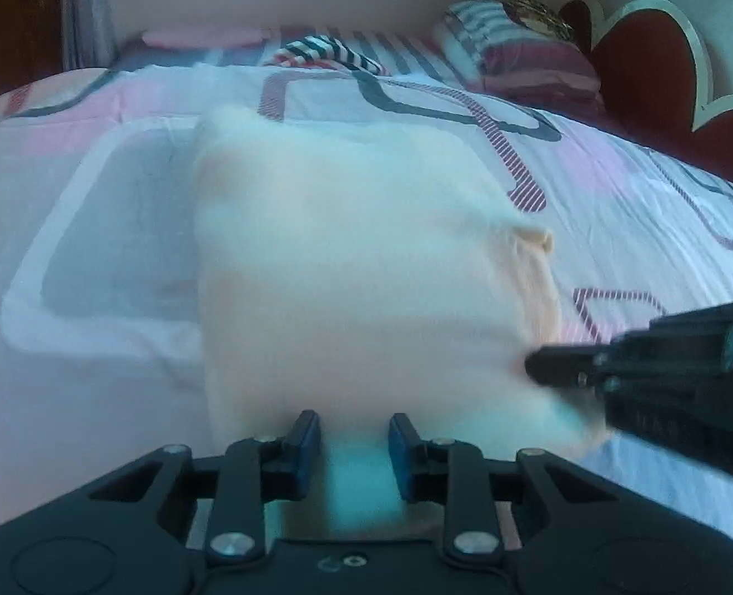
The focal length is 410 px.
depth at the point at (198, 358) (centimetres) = 18.2
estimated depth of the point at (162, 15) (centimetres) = 134.9
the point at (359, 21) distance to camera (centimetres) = 158.9
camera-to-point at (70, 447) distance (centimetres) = 13.7
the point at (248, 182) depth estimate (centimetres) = 20.6
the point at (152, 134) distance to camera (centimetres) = 30.0
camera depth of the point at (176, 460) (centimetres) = 8.3
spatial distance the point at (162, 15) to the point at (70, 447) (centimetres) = 195.1
